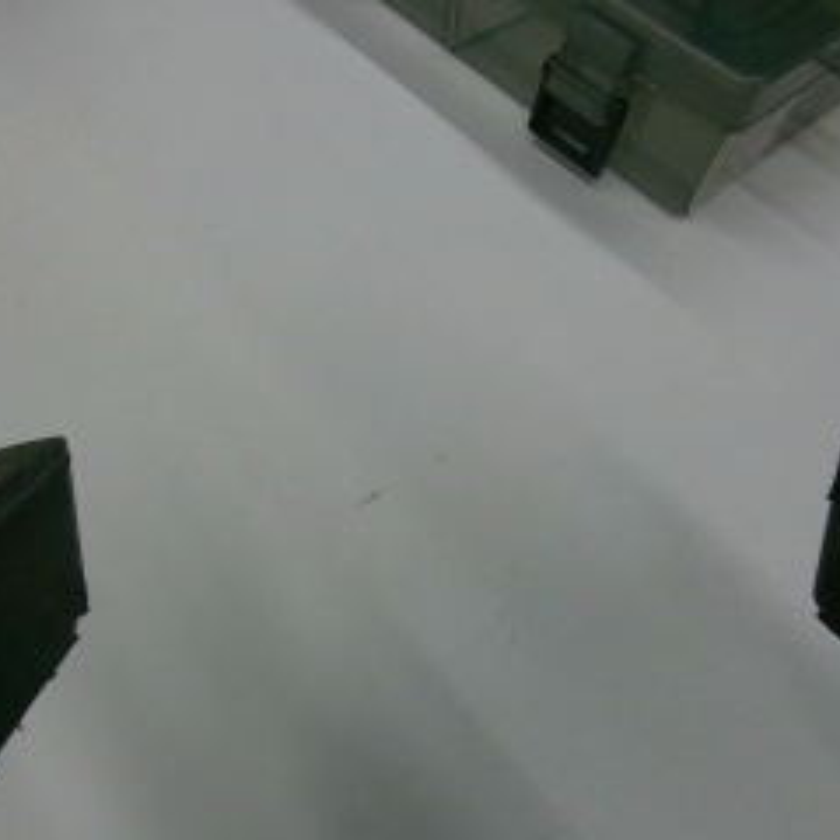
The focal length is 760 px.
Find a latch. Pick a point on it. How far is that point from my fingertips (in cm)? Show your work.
Where the fingertips would meet: at (443, 463), depth ≈ 11.2 cm
Latch: at (589, 82), depth ≈ 20.1 cm
Forward = object depth - fingertip depth = 20.1 - 11.2 = 8.9 cm
Right of the fingertips ≈ 4.6 cm
Down from the fingertips ≈ -9.6 cm
Total distance = √(forward² + right² + down²) = √(8.9² + 4.6² + (-9.6)²) = 13.9 cm
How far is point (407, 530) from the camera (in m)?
0.17
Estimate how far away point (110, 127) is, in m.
0.23
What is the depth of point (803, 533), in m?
0.17
